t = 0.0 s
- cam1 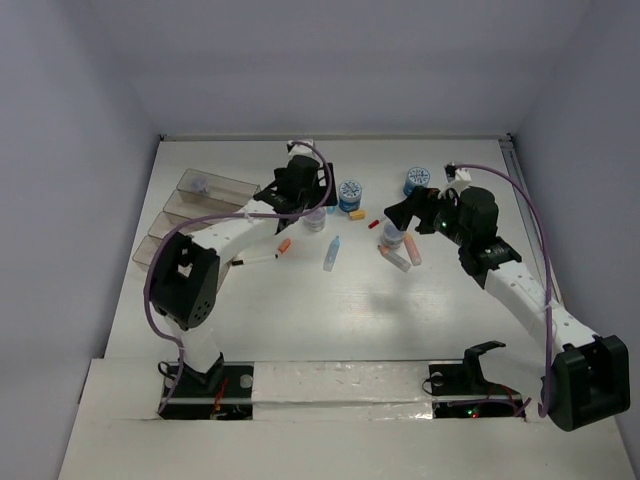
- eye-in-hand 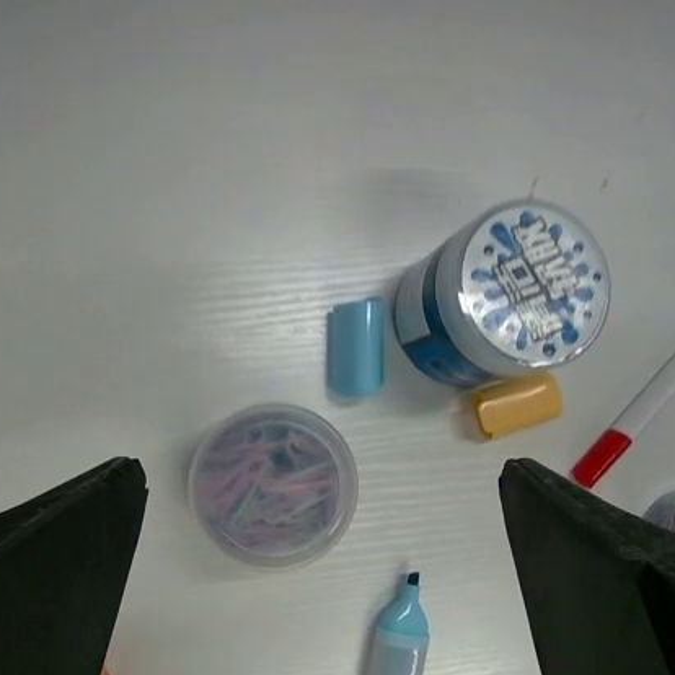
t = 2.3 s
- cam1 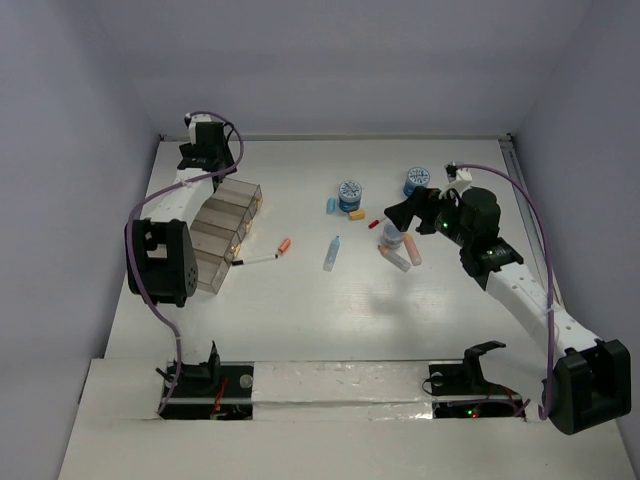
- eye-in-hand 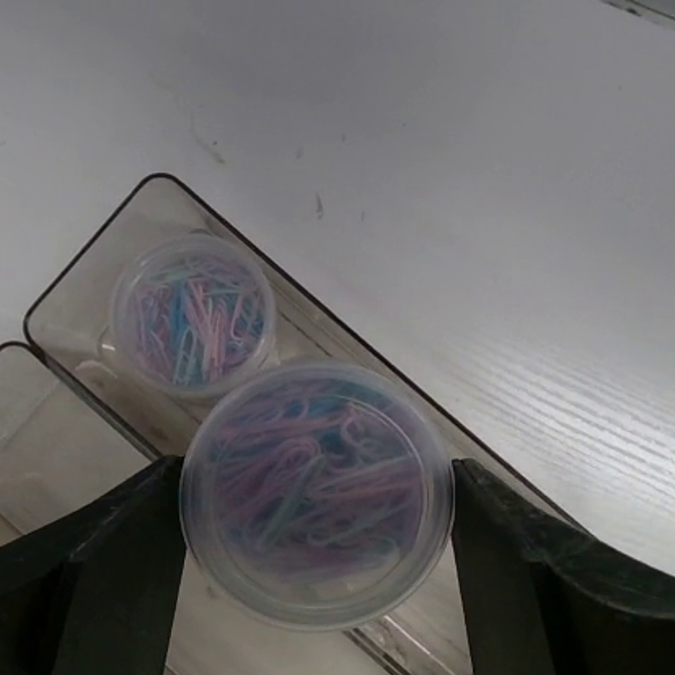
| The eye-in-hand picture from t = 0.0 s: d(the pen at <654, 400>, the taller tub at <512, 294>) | 13.4 cm. |
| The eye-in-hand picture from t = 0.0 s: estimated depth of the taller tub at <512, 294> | 22.9 cm. |
